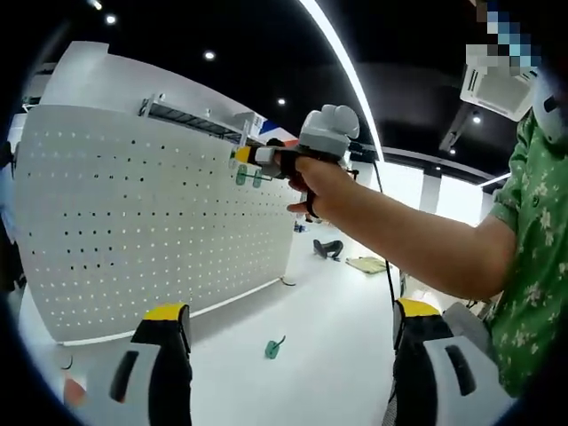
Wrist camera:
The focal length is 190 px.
Input: please estimate depth for the white table located at [328, 355]
Roughly is fine.
Output: 30 cm
Input: What's the distance between the white table located at [328, 355] and the point at [221, 342]? Roughly is fine.
Output: 22 cm
Input: Estimate how far the point at [311, 350] lies from the point at [185, 139] in the physical scene. Roughly is fine.
Output: 46 cm
Input: Could you estimate how far the point at [311, 350] is from the camera? Roughly is fine.
Output: 31 cm
Input: Please tell me the depth of the point at [250, 228] as seen from the camera. Roughly is fine.
Output: 44 cm
Input: which one is more distant the point at [278, 339] or the point at [406, 186]
Output: the point at [406, 186]
